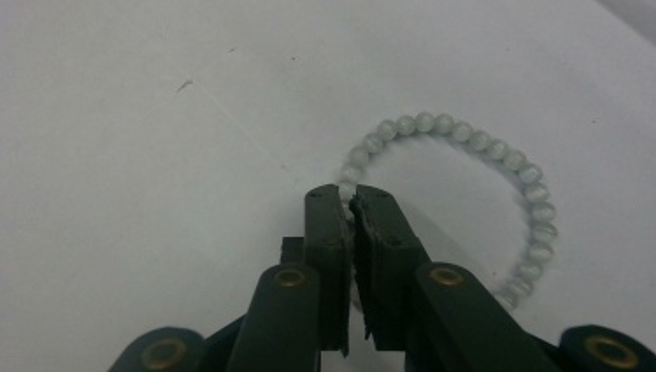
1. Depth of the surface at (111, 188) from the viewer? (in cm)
12.0
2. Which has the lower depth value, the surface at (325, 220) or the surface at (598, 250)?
surface at (325, 220)
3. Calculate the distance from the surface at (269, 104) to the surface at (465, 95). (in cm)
6.2
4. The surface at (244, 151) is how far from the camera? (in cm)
12.0
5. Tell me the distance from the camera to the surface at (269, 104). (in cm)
12.3
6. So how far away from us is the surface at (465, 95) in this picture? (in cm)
12.1
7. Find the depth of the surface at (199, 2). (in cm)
13.0
